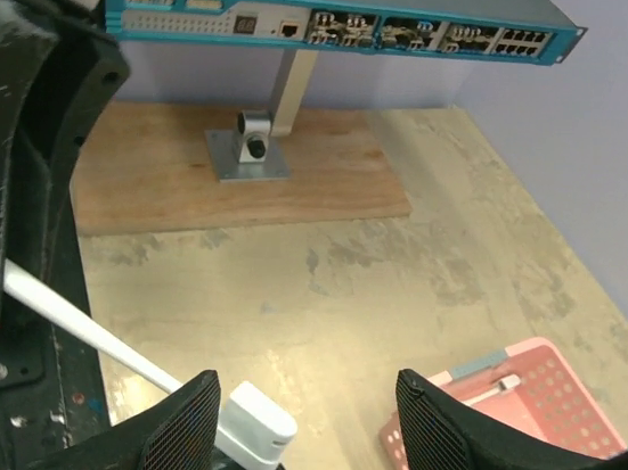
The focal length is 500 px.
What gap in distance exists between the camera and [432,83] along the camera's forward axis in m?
0.912

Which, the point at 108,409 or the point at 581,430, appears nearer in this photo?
the point at 108,409

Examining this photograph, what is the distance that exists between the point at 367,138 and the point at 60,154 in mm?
625

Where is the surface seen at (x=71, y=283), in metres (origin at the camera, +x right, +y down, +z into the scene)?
(-0.254, 0.051, 0.514)

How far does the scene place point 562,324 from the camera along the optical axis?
0.673m

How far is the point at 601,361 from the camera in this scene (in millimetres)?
650

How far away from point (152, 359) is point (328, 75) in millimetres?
525

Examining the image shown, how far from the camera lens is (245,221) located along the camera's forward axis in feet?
2.041

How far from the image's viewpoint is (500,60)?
0.495m

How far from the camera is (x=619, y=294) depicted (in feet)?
2.393

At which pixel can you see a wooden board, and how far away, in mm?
(212, 199), 623 mm

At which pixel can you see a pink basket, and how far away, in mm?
(521, 406), 564 mm

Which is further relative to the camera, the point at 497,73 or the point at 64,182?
the point at 497,73

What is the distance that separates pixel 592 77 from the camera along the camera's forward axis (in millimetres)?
737

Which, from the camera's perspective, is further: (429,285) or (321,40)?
(429,285)

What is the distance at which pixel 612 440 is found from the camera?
482 mm

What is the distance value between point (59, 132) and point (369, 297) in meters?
0.458

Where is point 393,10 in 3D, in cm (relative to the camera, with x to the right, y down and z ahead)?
(6.4, -18.0, 40.2)

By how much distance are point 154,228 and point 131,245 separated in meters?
0.033
